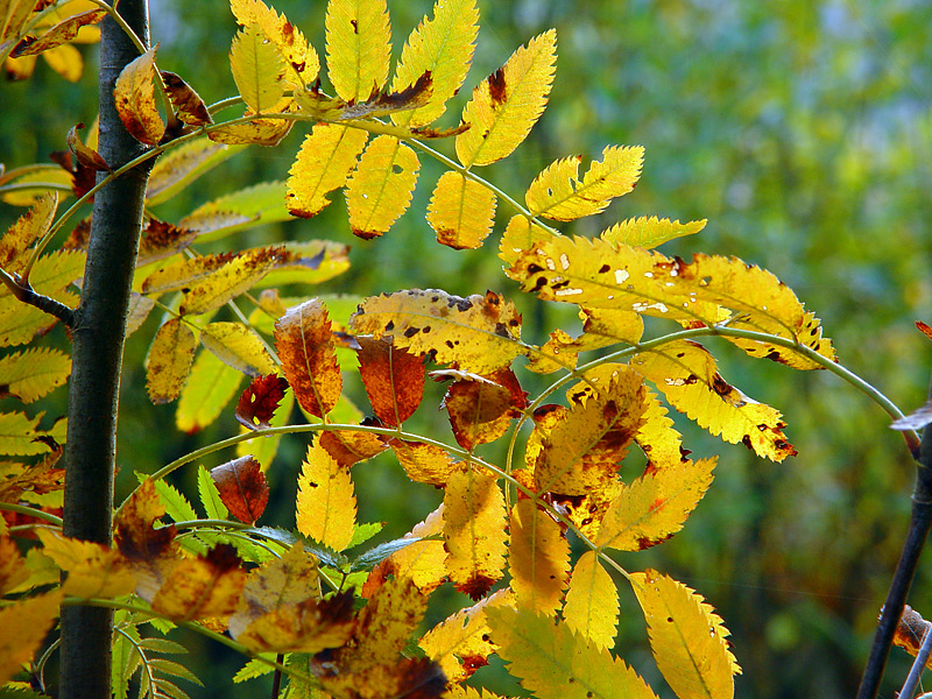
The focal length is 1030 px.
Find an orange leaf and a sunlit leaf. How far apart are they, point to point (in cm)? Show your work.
Orange leaf: at (309, 357), depth ~ 30.7 cm
Sunlit leaf: at (508, 103), depth ~ 32.3 cm
Difference across the image ~ 9.9 cm
Depth difference = 32.3 - 30.7 = 1.6 cm
Total distance = sqrt(difference across the image**2 + depth difference**2) = sqrt(9.9**2 + 1.6**2) = 10.0 cm
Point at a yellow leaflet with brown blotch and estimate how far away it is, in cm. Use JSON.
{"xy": [445, 326], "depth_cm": 29.4}
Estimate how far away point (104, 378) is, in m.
0.291
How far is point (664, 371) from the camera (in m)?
0.307
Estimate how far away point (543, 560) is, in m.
0.302
